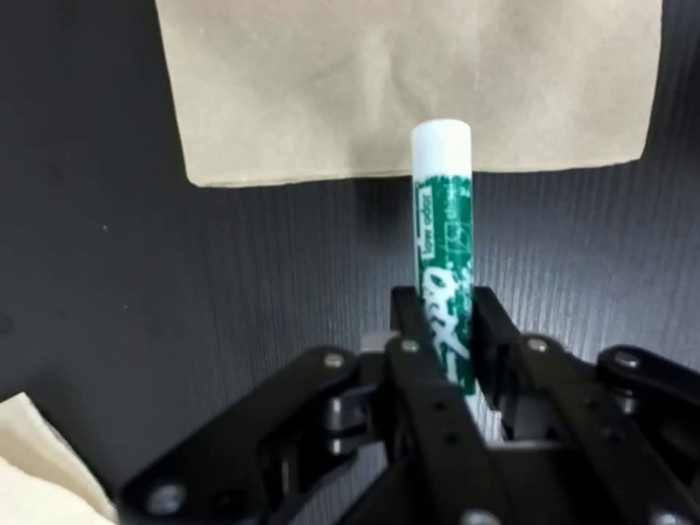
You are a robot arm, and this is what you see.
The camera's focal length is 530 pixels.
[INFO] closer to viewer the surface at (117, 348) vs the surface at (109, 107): The surface at (109, 107).
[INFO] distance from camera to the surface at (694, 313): 0.211 m.
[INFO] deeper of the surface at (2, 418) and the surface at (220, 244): The surface at (2, 418).
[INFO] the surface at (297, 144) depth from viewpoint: 0.194 m.
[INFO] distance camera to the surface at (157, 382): 0.243 m.
